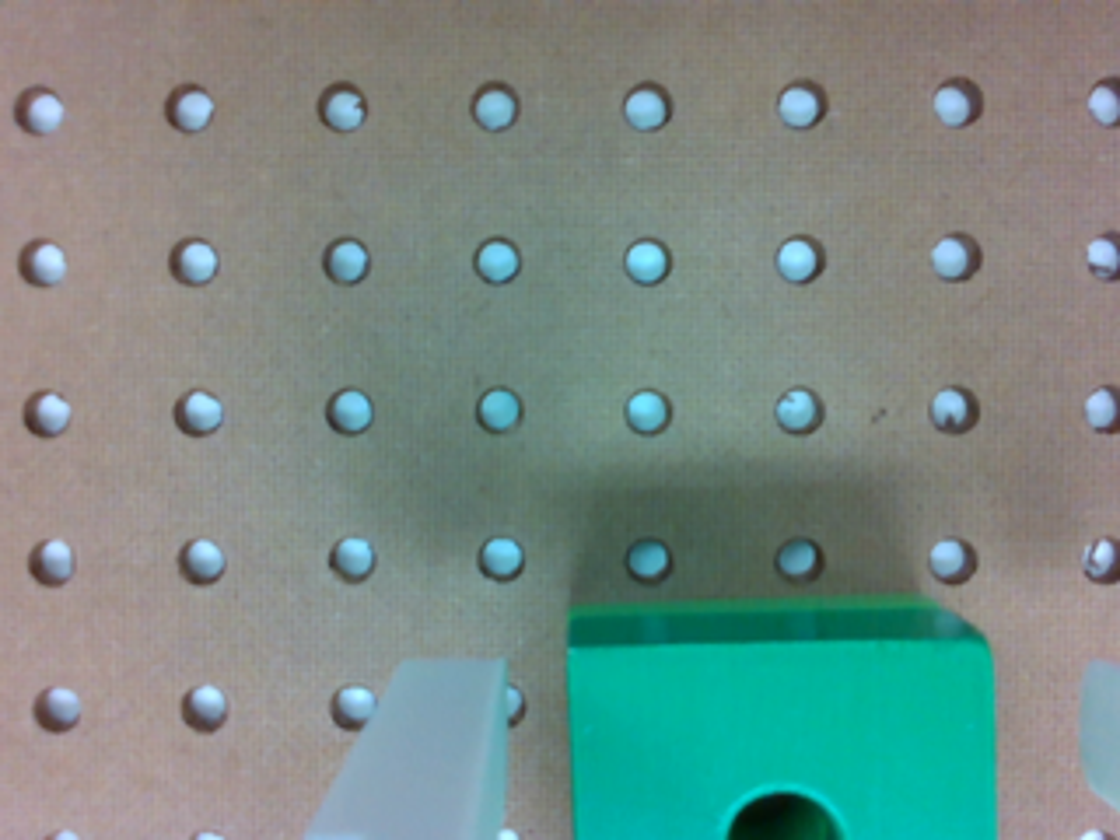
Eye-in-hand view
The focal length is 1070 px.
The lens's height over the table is 0.181 m.
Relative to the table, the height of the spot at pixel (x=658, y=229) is 0.000 m.
